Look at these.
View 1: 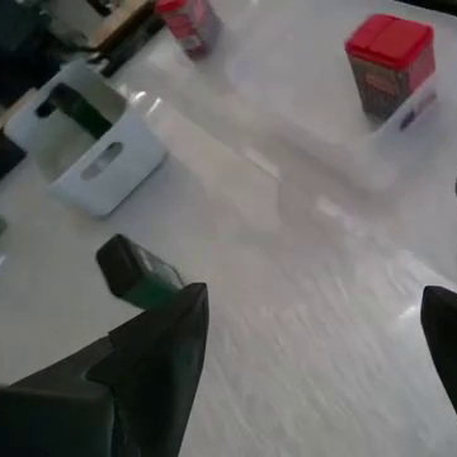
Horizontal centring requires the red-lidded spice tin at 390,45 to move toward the left.
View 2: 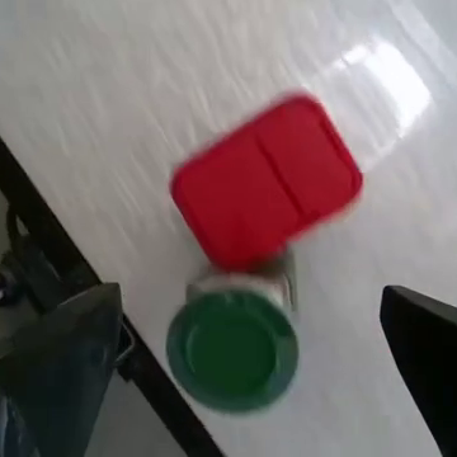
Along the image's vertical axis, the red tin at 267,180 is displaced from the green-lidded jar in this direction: up.
